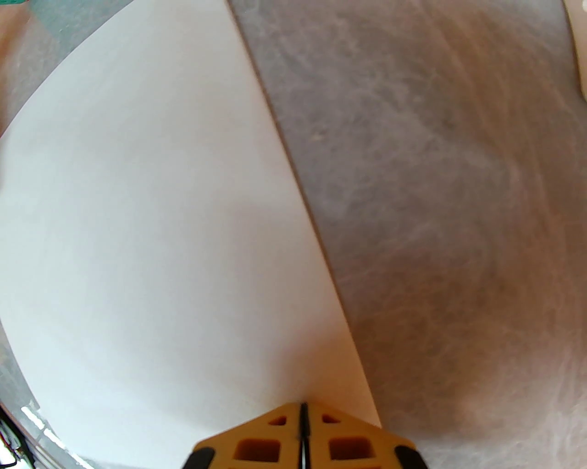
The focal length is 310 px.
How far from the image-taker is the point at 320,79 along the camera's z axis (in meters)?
0.08

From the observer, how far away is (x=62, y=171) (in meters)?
0.09

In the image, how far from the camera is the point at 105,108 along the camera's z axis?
88mm

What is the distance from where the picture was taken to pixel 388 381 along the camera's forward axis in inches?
3.46

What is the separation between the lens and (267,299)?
89mm

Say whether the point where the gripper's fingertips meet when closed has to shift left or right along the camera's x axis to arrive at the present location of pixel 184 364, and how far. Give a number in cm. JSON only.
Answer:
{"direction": "left", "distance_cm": 4.1}

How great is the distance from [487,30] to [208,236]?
0.12 meters

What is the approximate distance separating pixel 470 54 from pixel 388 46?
29 mm

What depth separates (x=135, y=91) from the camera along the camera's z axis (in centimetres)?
8.6

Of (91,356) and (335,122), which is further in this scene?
(91,356)

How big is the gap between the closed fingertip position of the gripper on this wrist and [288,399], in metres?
0.006

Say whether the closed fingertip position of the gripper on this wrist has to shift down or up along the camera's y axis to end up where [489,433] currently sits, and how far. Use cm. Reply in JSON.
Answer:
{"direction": "down", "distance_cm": 2.4}

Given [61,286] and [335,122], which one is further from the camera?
[61,286]

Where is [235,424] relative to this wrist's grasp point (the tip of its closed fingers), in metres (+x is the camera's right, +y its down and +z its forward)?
(-0.024, 0.014, 0.007)

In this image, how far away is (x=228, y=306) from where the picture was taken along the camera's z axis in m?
0.09

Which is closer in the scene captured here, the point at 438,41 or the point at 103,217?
the point at 438,41

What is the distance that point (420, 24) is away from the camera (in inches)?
2.80

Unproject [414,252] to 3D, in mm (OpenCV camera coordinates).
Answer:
(33, 0, 82)

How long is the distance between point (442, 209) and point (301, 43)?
2.57 inches

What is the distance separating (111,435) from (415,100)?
19.1 cm

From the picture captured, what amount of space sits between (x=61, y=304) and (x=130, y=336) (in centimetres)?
4.4

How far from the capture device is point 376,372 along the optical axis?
0.09 metres

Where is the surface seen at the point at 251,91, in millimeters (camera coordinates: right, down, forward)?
(-13, -47, 81)

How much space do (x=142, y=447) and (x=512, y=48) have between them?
0.23 m

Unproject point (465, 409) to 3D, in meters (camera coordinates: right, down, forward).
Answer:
(0.060, 0.056, 0.086)
